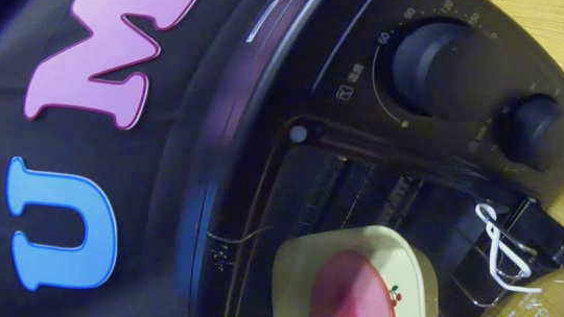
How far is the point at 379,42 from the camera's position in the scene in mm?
99

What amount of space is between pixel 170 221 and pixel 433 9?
0.713m

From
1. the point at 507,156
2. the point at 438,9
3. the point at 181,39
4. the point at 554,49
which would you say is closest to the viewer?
the point at 438,9

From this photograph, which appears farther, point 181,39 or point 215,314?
point 181,39

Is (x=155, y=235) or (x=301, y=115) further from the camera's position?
(x=155, y=235)

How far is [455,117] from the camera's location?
0.104 meters

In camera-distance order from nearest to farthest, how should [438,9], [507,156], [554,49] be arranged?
[438,9] → [507,156] → [554,49]

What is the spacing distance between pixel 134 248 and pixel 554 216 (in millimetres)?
775

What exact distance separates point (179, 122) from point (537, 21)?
0.599 meters

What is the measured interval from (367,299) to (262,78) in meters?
0.132

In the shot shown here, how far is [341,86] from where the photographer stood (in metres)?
0.104

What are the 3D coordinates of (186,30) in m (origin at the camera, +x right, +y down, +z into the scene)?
(-0.209, -0.283, 0.594)

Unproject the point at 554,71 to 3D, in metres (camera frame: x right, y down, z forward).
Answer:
(0.111, -0.055, 0.115)

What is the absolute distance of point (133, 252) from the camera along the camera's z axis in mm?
713

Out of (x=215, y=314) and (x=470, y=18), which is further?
(x=215, y=314)

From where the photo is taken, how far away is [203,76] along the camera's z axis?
636 millimetres

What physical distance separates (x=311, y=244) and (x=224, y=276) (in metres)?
0.084

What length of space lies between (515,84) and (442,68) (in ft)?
0.162

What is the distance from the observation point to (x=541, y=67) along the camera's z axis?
0.367ft

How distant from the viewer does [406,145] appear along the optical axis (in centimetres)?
11.8

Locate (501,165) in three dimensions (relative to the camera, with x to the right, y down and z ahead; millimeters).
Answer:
(99, 0, 134)

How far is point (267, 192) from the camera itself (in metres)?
0.118

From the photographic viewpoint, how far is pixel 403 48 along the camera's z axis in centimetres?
9.8
